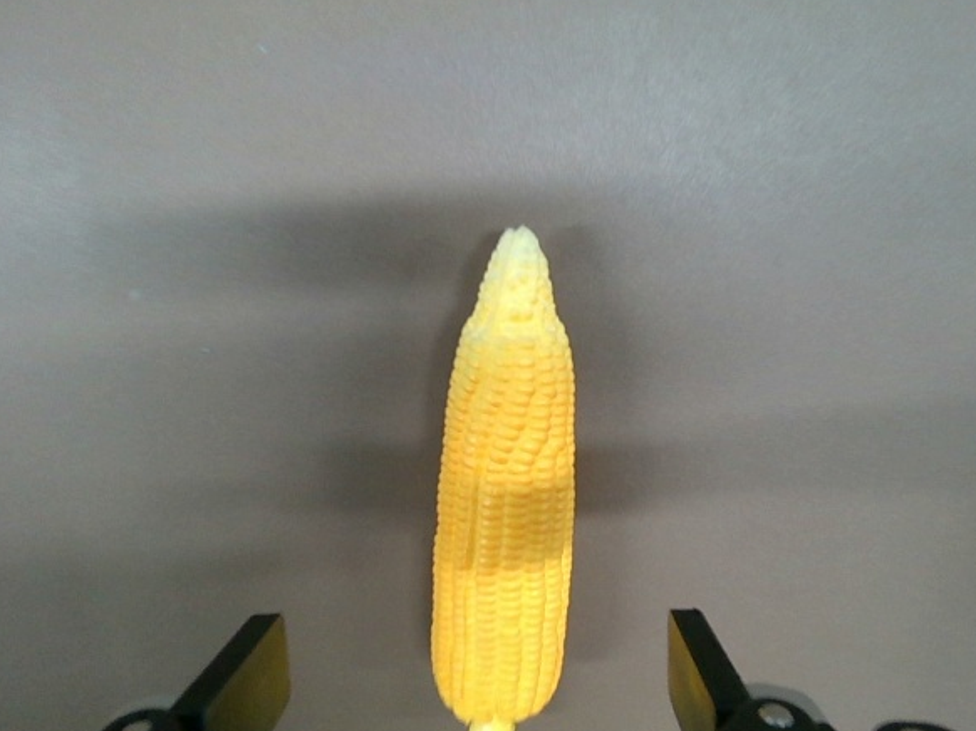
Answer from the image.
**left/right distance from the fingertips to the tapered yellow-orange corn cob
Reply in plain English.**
0.2 inches right to line up with the tapered yellow-orange corn cob.

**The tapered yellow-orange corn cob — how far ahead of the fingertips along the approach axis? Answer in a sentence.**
I'd say 2.0 inches.

